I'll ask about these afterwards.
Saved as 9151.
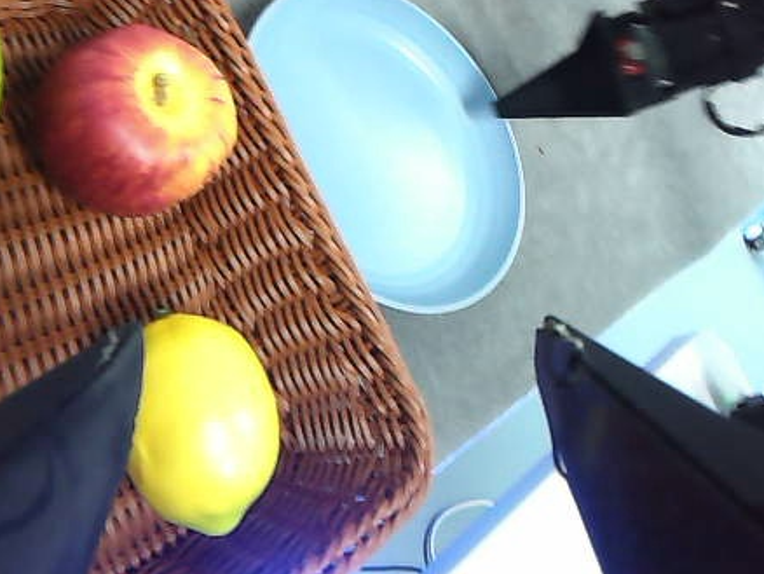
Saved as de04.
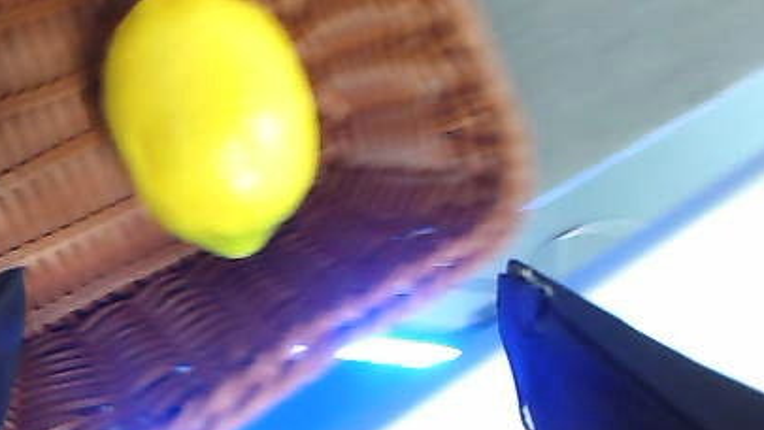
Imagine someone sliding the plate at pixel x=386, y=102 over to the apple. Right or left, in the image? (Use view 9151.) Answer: Left.
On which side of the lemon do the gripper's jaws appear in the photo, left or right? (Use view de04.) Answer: Right.
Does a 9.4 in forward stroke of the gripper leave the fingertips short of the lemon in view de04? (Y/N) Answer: N.
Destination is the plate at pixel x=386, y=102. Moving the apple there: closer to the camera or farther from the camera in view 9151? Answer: Farther.
